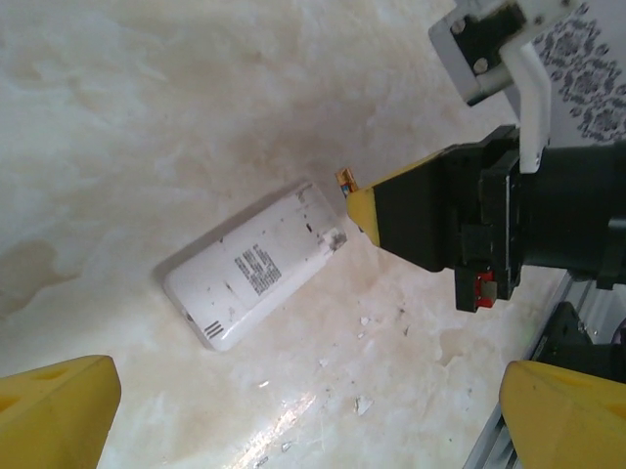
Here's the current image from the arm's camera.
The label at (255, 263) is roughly 1.9 cm across.
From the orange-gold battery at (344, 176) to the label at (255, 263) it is 8.0 cm.
